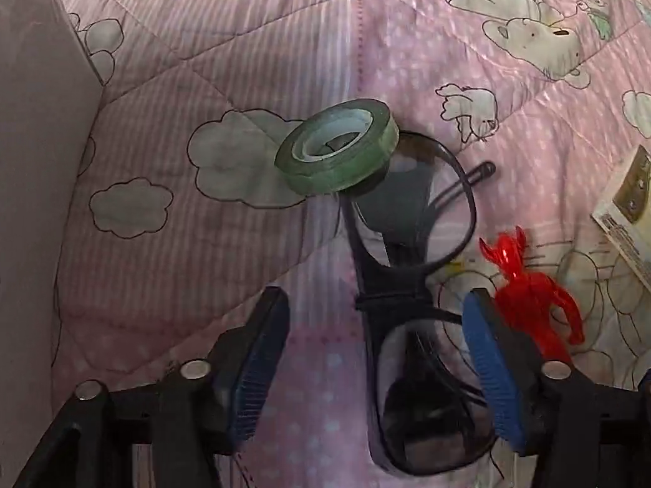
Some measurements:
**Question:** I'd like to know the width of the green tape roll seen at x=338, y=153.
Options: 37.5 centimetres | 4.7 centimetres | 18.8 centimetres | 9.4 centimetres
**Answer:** 4.7 centimetres

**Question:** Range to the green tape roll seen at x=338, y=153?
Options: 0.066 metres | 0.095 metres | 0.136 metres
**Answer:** 0.136 metres

